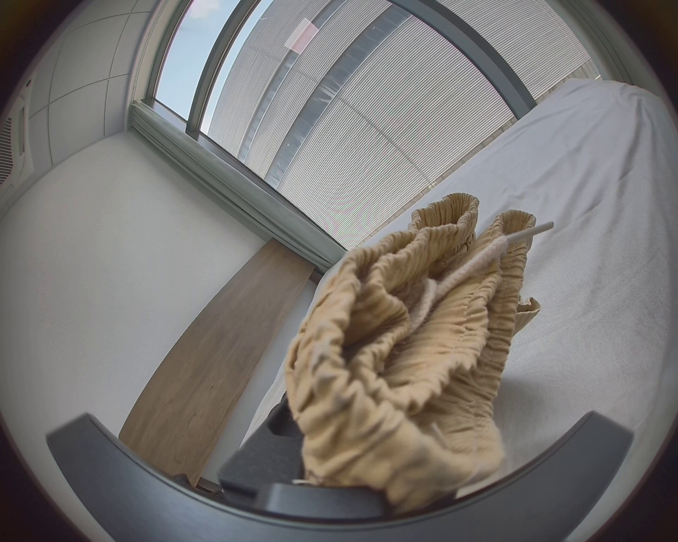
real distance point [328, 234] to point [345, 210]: 223 mm
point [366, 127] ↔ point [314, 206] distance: 593 mm
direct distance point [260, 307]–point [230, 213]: 786 mm
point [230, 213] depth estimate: 1237 mm
